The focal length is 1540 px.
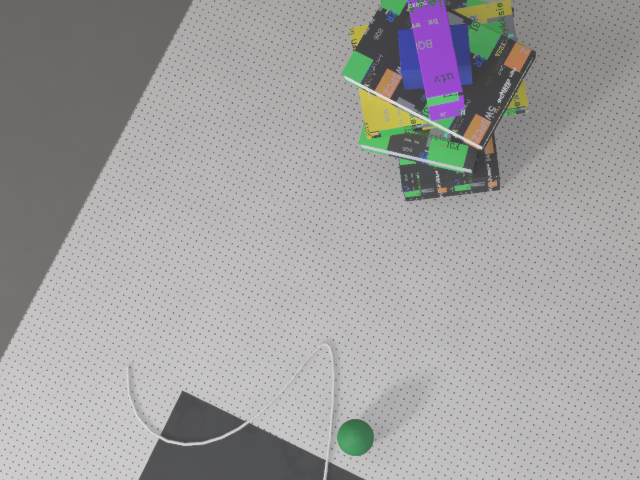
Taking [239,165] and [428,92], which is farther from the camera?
[239,165]

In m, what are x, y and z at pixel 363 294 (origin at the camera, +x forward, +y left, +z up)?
(1.833, -0.052, -0.065)

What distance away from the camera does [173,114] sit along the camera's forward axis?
1.902 m

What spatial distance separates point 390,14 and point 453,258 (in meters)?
0.303

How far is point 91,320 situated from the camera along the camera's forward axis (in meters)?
1.868

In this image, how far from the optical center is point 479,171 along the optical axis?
176.3 cm

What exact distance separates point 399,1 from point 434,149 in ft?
0.560

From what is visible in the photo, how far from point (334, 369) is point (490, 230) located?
0.812ft

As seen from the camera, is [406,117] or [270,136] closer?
[406,117]

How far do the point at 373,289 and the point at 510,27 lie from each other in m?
0.348

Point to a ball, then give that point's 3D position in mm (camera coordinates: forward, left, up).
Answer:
[355,437], at (1762, -41, -226)

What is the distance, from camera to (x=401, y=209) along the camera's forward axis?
184.6 centimetres

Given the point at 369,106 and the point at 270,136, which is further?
the point at 270,136

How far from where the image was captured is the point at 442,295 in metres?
1.822

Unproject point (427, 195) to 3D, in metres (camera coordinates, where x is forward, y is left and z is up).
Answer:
(1.825, -0.127, 0.053)

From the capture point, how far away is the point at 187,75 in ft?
6.263

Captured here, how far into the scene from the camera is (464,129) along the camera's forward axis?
1.695 m

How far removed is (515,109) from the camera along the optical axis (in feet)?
5.647
